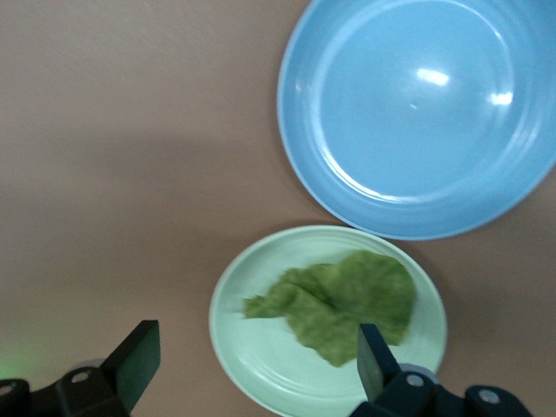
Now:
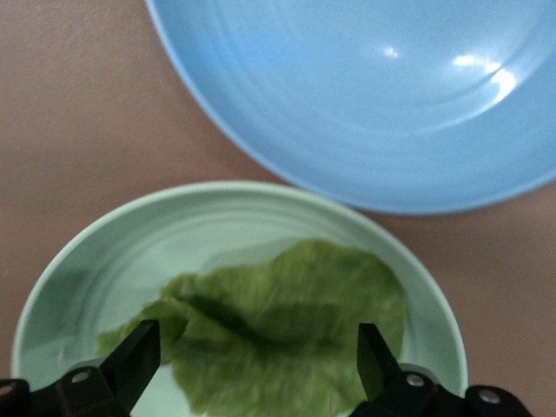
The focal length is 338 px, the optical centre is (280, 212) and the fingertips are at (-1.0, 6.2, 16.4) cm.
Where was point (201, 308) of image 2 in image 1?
[302, 287]
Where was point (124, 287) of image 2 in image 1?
[260, 275]
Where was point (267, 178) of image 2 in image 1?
[338, 222]
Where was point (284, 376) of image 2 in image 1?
[346, 323]
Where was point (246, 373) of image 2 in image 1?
[326, 321]
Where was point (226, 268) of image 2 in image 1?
[315, 265]
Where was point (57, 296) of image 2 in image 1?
[230, 281]
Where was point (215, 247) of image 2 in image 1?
[308, 253]
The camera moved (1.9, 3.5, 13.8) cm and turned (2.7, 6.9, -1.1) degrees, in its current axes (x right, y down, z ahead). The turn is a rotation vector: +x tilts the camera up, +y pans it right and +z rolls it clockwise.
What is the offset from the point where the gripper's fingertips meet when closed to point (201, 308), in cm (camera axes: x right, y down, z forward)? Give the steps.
Same point in image 1: (302, 287)
Lens distortion: small
With the camera's turn undone = (302, 287) rotated by (-2.7, -6.9, 1.1) degrees = (260, 304)
Parallax in x = 260 - 201 = 59 px
Pixels from centre = 260 - 280 = -20 px
Depth = (focal length * move right - pixels from centre * move ahead) / parallax = (338 * 1.9 - (-20) * 13.8) / 59 = (642.2 - (-276)) / 59 = 918.2 / 59 = 15.6 cm
Right of the camera = (x - centre x) * depth / focal length = (201 - 280) * 15.6 / 338 = -3.6 cm
Down from the camera = (y - centre y) * depth / focal length = (308 - 212) * 15.6 / 338 = 4.4 cm
Offset = (right, down, depth) - fingertips = (-3.6, 4.4, 15.6) - (-1.0, 6.2, 16.4) = (-2.6, -1.8, -0.8) cm
Between the fingers? no
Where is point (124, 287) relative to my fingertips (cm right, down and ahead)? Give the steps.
Same point in image 1: (260, 275)
Lens distortion: small
With the camera's turn undone = (260, 275) rotated by (-2.7, -6.9, 1.1) degrees = (217, 292)
Parallax in x = 217 - 124 = 93 px
Pixels from centre = 217 - 280 = -63 px
Depth = (focal length * move right - pixels from centre * move ahead) / parallax = (338 * 1.9 - (-63) * 13.8) / 93 = (642.2 - (-869.4)) / 93 = 1511.6 / 93 = 16.3 cm
Right of the camera = (x - centre x) * depth / focal length = (124 - 280) * 16.3 / 338 = -7.5 cm
Down from the camera = (y - centre y) * depth / focal length = (287 - 212) * 16.3 / 338 = 3.6 cm
Offset = (right, down, depth) - fingertips = (-7.5, 3.6, 16.3) - (-1.0, 6.2, 16.4) = (-6.5, -2.6, -0.1) cm
Between the fingers? no
